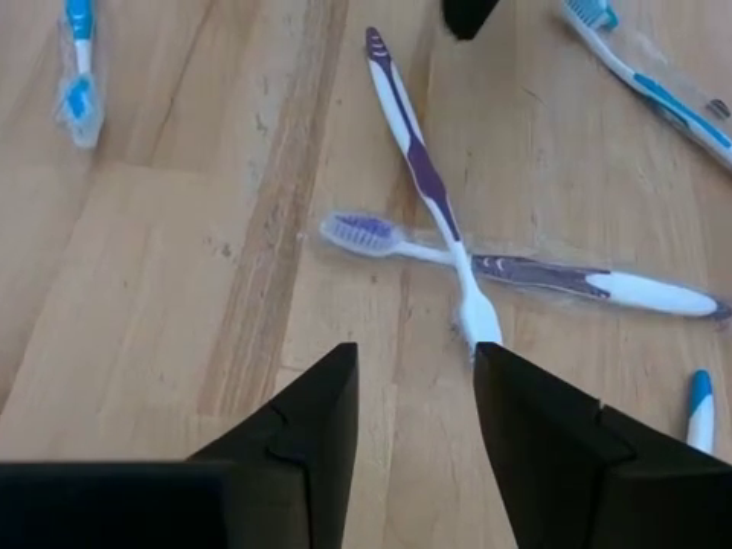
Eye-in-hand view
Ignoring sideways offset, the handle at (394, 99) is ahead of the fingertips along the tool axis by 16.6 cm.
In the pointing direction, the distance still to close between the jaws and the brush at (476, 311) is 9.3 cm.
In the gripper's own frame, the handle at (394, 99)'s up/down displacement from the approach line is 5.2 cm up.
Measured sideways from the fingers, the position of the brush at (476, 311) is 3.5 cm to the right.
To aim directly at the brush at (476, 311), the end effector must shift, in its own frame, down.
